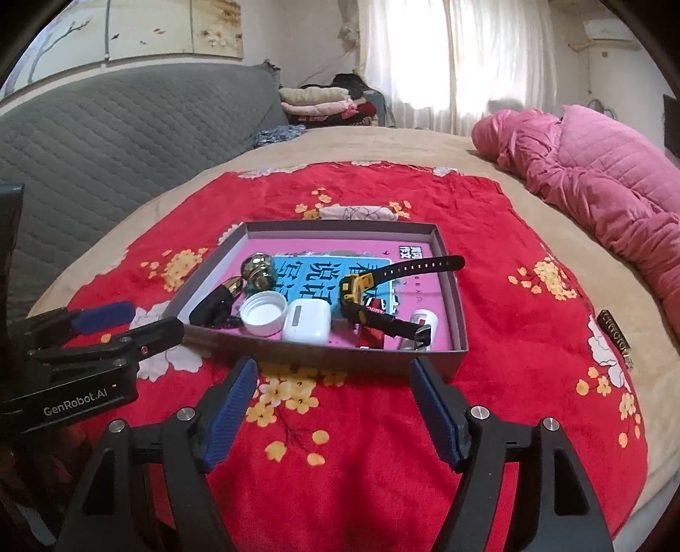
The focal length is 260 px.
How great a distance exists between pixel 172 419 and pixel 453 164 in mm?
953

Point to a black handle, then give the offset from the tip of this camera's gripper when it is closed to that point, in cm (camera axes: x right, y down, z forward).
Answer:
[211, 305], offset (-13.7, -2.1, 13.7)

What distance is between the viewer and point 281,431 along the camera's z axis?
18.5cm

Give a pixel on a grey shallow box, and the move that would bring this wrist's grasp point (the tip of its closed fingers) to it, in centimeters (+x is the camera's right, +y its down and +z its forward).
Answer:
(460,314), offset (11.2, -1.6, 8.8)

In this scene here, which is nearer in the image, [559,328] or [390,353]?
[390,353]

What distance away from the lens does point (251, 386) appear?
107 mm

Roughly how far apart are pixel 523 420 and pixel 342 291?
0.201 m

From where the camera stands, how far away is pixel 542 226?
43.6 cm

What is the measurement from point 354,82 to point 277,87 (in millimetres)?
1011

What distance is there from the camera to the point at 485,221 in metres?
0.417

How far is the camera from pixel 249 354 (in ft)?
0.774

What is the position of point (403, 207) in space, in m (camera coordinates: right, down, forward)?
(0.130, -0.159, 0.466)

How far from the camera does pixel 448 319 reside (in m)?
0.245

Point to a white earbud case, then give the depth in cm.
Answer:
(305, 325), 23.2 cm

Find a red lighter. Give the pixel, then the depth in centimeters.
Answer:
(370, 339), 22.8 centimeters

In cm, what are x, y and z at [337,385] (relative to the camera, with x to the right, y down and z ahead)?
(0.2, 8.1, 21.7)

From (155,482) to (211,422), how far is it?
0.555ft

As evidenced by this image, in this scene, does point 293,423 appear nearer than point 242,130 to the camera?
Yes

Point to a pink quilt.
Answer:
(595, 178)

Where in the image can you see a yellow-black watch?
(361, 292)

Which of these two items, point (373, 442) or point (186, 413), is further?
point (373, 442)

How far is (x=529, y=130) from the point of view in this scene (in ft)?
1.905

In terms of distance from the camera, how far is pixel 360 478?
0.149m
